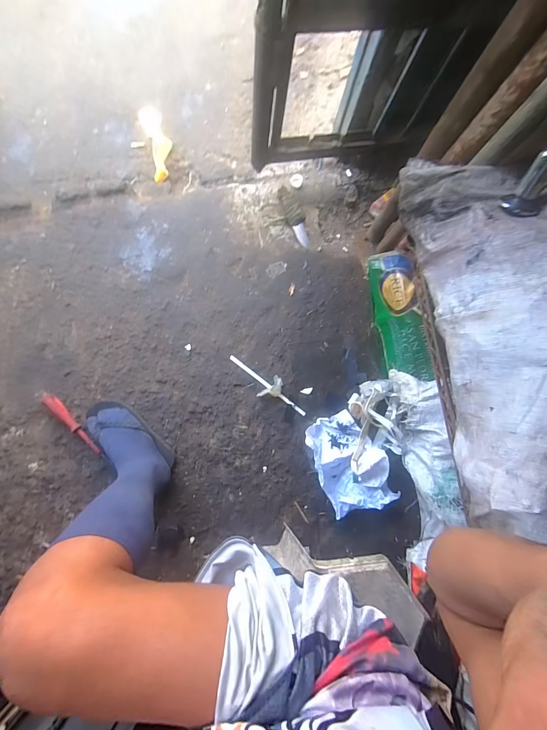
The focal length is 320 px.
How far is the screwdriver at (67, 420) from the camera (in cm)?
80.6
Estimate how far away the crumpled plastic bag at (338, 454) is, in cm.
79.0
